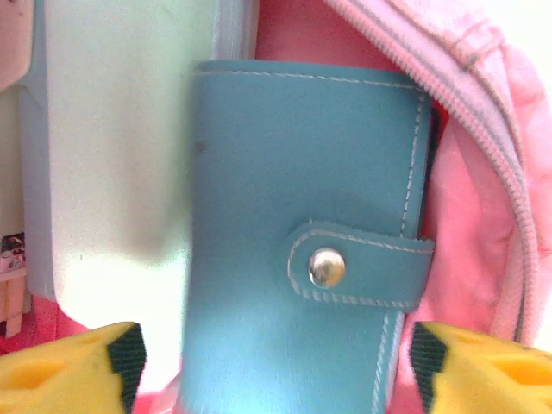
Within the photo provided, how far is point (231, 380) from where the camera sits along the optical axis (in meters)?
0.106

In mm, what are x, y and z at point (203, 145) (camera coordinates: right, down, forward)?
(-21, -19, 97)

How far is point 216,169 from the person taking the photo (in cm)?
9.7

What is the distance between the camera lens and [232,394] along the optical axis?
0.107 m

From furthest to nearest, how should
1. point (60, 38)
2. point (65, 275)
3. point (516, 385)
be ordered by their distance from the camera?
1. point (65, 275)
2. point (60, 38)
3. point (516, 385)

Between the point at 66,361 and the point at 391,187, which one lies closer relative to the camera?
the point at 66,361

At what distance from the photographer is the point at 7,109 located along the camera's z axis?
0.516 feet

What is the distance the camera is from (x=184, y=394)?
10.8 cm

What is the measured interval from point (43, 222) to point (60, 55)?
3.11 inches

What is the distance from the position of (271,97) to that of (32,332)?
9.47 inches

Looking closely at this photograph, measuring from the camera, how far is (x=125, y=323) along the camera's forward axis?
0.087 meters

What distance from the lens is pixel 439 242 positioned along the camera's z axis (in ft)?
0.341

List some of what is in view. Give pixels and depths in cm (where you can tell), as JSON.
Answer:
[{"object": "blue snap wallet", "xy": [302, 216], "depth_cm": 9.7}, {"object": "student bag", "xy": [483, 190]}]

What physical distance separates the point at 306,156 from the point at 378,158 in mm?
20

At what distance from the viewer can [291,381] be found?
10.4 cm

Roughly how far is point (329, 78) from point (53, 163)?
116 millimetres

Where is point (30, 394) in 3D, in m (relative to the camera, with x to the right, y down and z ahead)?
(-0.043, 0.032, 0.059)

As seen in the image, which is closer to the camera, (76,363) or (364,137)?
(76,363)
